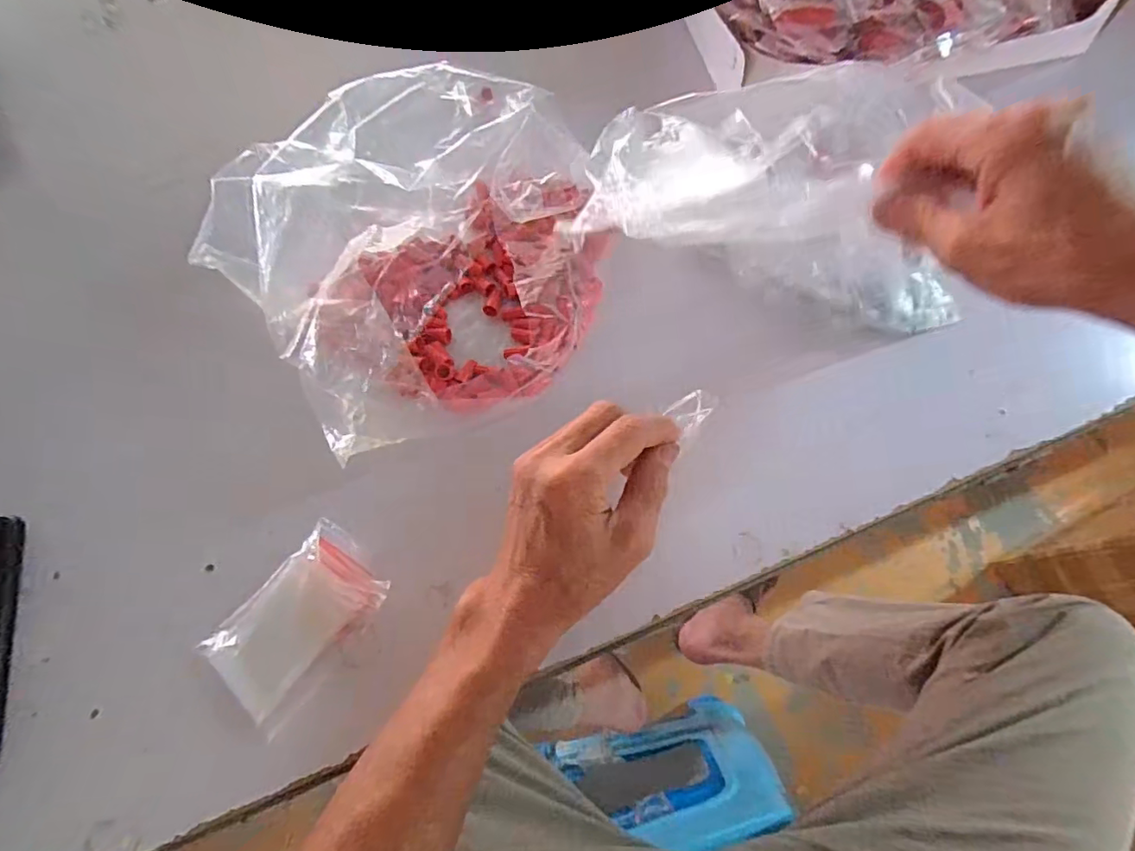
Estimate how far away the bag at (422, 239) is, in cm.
40.7
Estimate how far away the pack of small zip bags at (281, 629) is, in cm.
33.1
